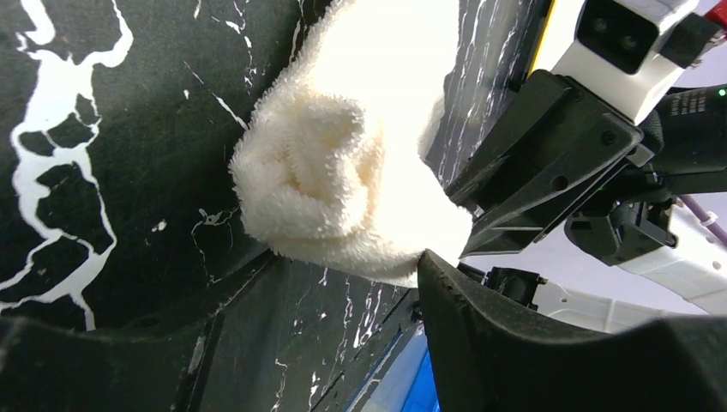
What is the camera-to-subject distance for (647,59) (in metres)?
0.20

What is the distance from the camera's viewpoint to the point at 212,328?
77 mm

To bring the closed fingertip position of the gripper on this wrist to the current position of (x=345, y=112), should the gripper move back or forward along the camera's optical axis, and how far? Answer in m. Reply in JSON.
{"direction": "back", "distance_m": 0.042}

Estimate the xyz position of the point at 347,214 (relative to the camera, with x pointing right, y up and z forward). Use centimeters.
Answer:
(-0.3, -0.1, 11.1)

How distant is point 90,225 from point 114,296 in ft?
0.08

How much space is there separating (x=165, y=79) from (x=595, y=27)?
0.735 feet

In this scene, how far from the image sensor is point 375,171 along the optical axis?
0.373 feet

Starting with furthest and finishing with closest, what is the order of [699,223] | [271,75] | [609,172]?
[699,223] → [609,172] → [271,75]

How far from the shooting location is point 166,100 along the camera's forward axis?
98mm

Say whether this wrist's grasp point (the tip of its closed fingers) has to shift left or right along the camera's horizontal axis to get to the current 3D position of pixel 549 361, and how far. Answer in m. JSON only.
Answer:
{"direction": "right", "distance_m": 0.027}

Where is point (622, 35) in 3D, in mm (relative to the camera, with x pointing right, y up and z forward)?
(142, 93, 195)

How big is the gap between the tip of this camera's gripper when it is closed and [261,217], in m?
0.05

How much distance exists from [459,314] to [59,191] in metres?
0.10

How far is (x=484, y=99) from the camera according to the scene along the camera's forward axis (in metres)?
0.45

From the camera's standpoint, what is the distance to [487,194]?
0.24m

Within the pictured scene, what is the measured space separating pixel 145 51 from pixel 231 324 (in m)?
0.07

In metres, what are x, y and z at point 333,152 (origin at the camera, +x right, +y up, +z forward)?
(-0.007, 0.017, 0.109)

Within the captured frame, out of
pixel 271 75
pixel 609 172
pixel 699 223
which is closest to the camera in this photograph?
pixel 271 75

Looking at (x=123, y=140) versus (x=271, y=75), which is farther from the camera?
(x=271, y=75)

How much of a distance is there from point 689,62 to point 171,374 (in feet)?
0.84

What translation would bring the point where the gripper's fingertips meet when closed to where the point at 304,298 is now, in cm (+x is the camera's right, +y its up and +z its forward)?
(-2.8, -3.2, 6.1)

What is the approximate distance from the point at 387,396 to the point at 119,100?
1.881 feet

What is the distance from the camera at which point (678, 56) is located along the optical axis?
0.610ft

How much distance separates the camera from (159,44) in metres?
0.09

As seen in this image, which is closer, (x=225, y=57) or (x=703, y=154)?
(x=225, y=57)

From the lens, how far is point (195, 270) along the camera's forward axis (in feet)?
0.42
